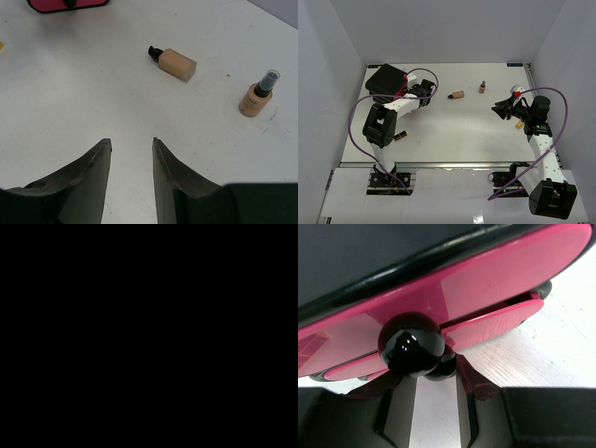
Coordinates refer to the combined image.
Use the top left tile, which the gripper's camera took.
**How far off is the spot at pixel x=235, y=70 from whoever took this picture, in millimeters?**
458 mm

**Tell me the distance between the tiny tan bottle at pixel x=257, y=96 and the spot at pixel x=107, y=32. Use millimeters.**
344 mm

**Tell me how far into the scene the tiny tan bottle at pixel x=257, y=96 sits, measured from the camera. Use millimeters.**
364 mm

